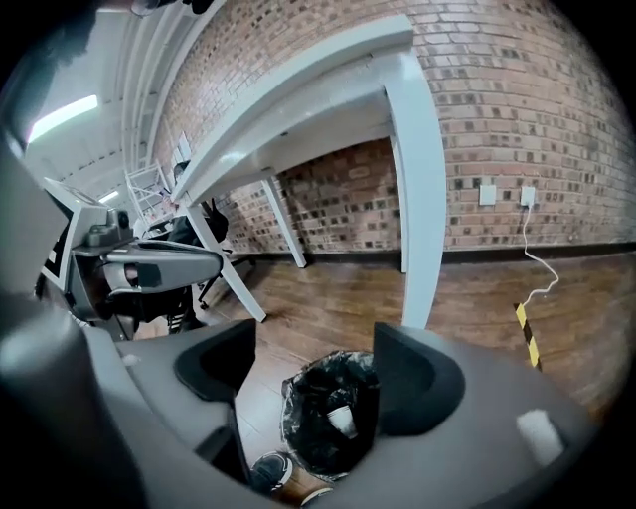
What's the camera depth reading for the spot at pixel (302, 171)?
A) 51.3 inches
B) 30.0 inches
B
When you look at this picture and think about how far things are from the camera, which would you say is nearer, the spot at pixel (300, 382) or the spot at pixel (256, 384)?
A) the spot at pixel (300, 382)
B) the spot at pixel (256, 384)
A
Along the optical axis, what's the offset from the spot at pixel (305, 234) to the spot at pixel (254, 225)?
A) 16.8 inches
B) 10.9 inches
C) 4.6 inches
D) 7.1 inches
D
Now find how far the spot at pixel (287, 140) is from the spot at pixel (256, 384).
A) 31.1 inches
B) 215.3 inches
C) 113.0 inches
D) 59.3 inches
A
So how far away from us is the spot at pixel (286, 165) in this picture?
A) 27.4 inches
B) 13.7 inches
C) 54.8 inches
A
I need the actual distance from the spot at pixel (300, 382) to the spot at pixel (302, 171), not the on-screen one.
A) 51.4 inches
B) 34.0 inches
B
